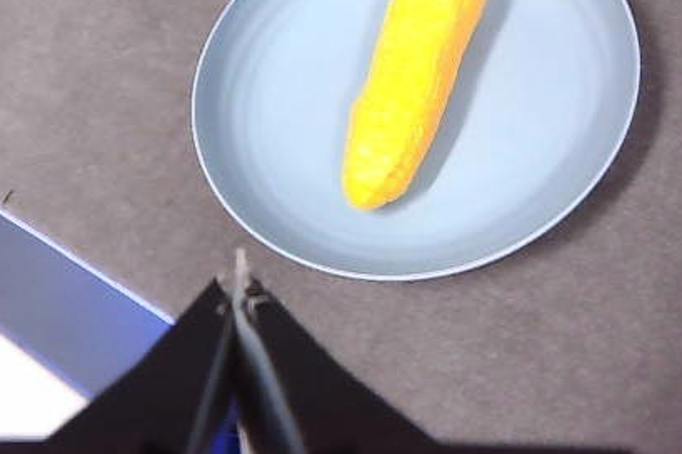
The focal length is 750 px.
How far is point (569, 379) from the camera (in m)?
0.283
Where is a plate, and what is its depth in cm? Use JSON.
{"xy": [541, 109], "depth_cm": 33.0}
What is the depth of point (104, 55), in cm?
44.1
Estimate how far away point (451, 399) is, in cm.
29.3
